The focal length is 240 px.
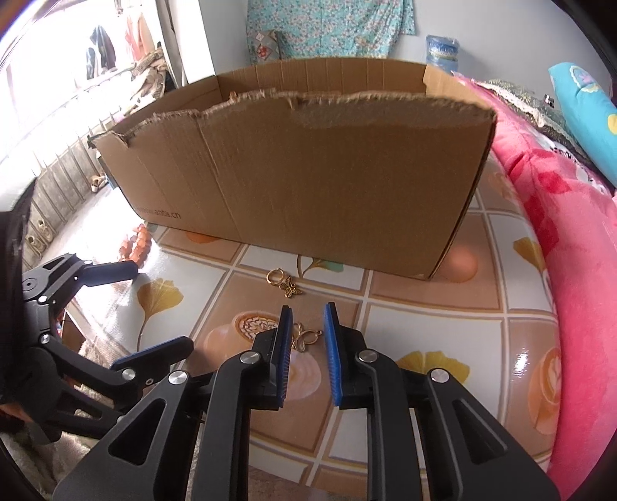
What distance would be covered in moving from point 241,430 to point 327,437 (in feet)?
0.233

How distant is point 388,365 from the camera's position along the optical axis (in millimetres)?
73

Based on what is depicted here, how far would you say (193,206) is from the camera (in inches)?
6.52

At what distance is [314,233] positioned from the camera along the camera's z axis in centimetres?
14.4

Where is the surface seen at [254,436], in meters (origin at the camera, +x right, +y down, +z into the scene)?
(-0.027, 0.096, 0.096)

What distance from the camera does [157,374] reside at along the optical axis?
0.100 m

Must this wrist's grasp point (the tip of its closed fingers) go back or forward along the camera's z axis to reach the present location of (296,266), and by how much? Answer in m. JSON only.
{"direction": "forward", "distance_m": 0.035}

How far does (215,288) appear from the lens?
0.160m

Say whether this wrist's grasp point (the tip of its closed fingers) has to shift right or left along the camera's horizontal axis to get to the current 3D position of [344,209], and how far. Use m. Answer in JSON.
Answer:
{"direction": "right", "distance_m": 0.019}

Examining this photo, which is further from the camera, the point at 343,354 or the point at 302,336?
the point at 302,336

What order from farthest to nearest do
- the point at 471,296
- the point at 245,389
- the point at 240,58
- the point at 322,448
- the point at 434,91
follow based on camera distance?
the point at 240,58 > the point at 434,91 > the point at 471,296 > the point at 322,448 > the point at 245,389

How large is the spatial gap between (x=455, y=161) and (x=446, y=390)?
85 mm

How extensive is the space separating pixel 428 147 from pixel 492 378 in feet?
0.420

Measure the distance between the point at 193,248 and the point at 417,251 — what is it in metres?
0.173

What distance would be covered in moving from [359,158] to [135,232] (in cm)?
24.4

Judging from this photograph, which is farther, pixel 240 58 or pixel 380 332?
pixel 240 58

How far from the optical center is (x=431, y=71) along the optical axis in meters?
0.153

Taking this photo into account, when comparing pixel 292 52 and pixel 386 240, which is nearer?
pixel 386 240

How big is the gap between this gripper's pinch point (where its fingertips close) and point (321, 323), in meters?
0.011

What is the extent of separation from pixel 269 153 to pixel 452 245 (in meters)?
0.143

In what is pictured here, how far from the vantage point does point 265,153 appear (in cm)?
10.8

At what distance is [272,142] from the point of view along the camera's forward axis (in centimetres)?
10.1

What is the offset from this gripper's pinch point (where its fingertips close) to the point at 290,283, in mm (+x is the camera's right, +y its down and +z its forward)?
(-11, -17, 27)

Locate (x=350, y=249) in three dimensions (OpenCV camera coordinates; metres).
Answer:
(0.027, -0.003, 0.145)

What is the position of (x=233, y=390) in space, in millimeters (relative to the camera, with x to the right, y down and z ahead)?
(-22, 41, 60)

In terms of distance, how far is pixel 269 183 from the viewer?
0.123m

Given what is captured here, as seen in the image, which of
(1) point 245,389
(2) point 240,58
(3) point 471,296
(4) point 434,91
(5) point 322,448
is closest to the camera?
(1) point 245,389
